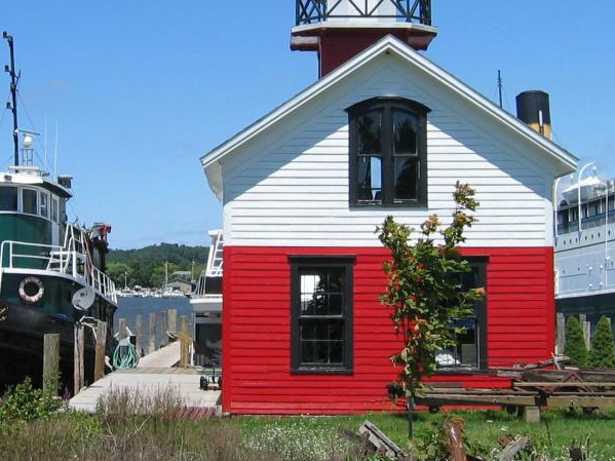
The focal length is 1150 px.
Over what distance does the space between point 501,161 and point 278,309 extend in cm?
447

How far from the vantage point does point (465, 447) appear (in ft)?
30.3

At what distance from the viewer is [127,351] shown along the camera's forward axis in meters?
31.6

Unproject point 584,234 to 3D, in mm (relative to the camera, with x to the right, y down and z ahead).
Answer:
(16527, 165, 71535)

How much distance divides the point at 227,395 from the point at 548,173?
6519 millimetres

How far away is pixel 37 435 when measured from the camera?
12.1 m

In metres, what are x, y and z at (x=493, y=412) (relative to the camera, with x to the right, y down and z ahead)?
(2.87, 2.81, 18.66)

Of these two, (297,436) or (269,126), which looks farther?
(269,126)

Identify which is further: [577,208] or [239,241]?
[577,208]

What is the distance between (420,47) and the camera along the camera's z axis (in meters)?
25.3

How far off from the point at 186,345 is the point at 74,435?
59.6 feet

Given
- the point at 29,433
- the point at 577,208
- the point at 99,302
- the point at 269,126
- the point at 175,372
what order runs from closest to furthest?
the point at 29,433
the point at 269,126
the point at 175,372
the point at 99,302
the point at 577,208

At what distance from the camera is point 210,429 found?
13.2 metres

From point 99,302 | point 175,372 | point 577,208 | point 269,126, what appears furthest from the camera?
point 577,208

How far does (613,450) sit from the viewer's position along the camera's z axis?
1435cm

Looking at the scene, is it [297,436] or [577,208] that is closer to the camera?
[297,436]

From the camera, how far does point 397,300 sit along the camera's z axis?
1314 centimetres

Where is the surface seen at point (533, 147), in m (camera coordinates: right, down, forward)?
(3.72, -1.39, 19.54)

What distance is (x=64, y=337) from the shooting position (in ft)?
85.2

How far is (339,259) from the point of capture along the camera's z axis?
19101mm

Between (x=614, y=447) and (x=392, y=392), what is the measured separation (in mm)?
3662

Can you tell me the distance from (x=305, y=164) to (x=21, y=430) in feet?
25.5

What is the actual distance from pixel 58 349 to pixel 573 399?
32.9ft
